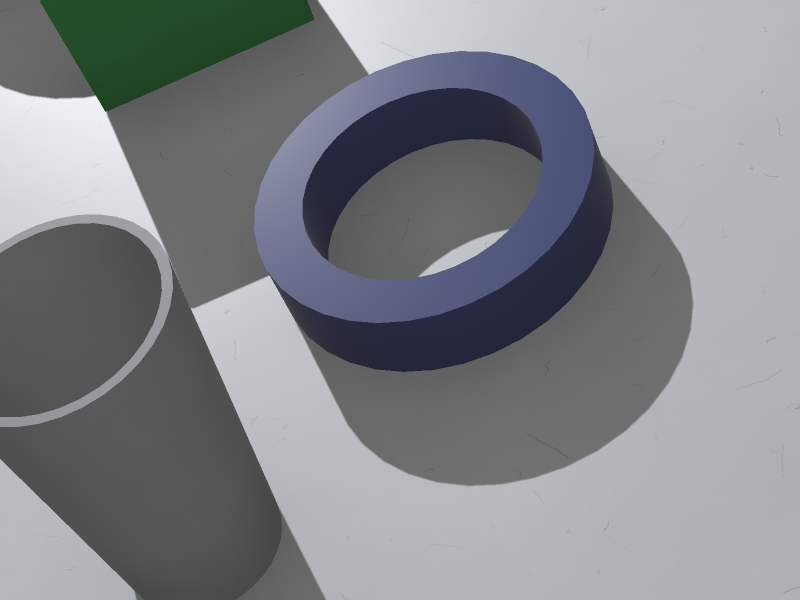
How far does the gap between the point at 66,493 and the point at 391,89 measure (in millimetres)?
192

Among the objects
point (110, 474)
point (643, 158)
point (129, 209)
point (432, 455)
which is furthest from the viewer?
point (129, 209)

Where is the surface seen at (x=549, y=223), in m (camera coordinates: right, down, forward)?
(0.043, -0.022, 0.652)

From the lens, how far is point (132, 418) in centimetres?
55.9

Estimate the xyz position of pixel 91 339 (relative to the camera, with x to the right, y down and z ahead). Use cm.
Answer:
(-8.5, 1.1, 61.8)

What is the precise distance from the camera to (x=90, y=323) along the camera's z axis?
61.4 centimetres

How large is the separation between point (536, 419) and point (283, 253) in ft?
0.315

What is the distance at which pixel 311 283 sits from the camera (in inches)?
26.22

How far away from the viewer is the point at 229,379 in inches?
26.98

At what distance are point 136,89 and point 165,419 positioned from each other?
23.4cm

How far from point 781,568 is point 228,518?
14.8 cm

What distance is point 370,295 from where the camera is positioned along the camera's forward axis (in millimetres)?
656

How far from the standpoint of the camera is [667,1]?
28.69 inches

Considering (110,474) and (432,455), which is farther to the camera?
(432,455)

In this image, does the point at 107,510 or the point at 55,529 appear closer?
the point at 107,510

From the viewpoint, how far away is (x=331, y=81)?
29.72 inches

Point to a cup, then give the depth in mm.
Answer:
[139,433], 564 mm

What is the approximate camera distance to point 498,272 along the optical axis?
0.646m
